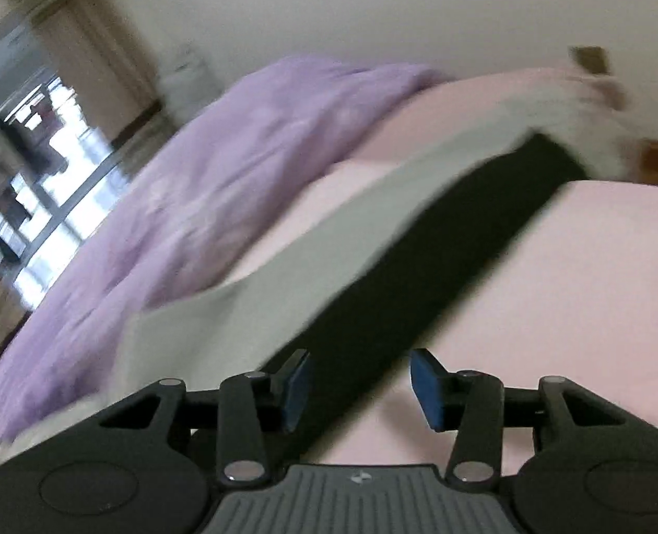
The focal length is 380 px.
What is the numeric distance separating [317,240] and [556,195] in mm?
193

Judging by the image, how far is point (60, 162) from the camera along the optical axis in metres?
2.650

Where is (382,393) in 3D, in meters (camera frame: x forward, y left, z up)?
(0.185, -0.026, -0.063)

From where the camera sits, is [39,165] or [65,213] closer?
[39,165]

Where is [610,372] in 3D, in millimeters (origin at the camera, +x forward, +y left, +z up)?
(119, -109, -42)

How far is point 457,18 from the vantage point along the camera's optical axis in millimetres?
848

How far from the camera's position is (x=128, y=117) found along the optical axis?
6.607ft

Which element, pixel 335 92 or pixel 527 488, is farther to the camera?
pixel 335 92

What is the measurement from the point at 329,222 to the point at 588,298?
0.230 m

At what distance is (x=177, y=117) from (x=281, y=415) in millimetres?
2439

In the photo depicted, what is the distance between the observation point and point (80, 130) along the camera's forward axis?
2.810m

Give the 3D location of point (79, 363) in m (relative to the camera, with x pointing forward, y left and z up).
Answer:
(0.341, 0.267, -0.101)

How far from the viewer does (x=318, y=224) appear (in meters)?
0.347

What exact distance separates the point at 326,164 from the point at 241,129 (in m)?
0.233

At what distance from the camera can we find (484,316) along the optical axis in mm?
179

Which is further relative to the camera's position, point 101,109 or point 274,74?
point 101,109

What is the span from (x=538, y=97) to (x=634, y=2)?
66.0cm

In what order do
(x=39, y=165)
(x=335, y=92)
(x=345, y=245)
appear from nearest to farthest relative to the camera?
(x=345, y=245)
(x=335, y=92)
(x=39, y=165)

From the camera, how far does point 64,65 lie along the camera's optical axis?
1.734 meters

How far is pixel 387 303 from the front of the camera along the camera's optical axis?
21.4 centimetres

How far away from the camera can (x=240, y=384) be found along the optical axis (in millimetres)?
89

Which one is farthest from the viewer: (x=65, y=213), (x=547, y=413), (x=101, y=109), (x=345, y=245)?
(x=65, y=213)

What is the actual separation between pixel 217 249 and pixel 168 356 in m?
0.133
